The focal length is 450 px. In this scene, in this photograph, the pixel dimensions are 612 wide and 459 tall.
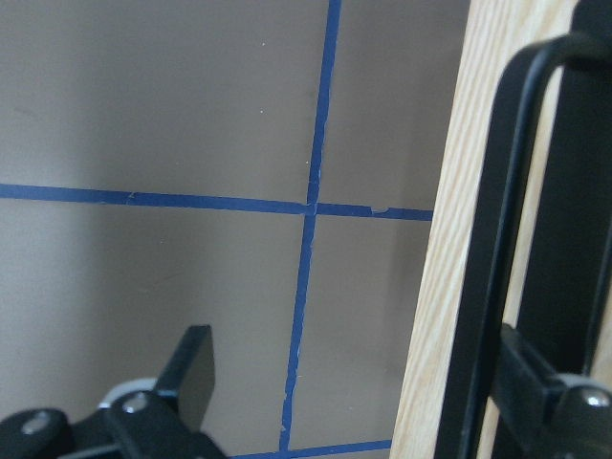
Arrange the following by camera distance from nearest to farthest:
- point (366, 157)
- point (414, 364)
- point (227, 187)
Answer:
point (414, 364) → point (227, 187) → point (366, 157)

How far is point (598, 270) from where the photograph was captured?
134 mm

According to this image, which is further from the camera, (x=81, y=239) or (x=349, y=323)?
(x=349, y=323)

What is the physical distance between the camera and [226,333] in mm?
378

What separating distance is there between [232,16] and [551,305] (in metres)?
0.286

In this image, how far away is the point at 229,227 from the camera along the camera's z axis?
0.358 m

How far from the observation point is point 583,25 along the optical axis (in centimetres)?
13.6

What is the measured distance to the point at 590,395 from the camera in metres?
0.098

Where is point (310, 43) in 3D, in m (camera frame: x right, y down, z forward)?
(-0.003, -0.141, 0.341)

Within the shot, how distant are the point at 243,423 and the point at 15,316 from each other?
0.676 ft

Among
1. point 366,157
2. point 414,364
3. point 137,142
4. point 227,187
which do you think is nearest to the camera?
point 414,364

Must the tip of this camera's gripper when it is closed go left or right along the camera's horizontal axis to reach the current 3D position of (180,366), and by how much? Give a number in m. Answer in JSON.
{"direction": "left", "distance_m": 0.046}

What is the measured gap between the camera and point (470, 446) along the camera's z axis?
13.4 centimetres

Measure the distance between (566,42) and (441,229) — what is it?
11.4cm

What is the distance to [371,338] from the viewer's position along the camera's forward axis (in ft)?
1.375

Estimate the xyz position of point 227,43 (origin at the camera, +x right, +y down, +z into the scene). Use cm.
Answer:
(-6.3, -13.5, 32.6)

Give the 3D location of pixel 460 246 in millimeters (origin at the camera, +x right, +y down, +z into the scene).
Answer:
(68, 8, 208)

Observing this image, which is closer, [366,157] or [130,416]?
[130,416]

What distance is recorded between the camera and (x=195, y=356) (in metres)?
0.122

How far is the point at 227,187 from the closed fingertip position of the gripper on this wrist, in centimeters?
21.9

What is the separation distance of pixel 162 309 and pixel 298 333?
11.8cm

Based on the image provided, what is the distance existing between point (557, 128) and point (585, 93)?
0.012 meters

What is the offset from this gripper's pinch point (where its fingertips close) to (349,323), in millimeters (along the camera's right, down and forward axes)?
(21, 49, 250)

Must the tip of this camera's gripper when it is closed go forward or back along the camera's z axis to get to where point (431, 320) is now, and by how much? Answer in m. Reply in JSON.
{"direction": "forward", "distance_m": 0.069}

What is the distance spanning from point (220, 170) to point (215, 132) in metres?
0.029

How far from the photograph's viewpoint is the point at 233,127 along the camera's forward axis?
34.1 cm
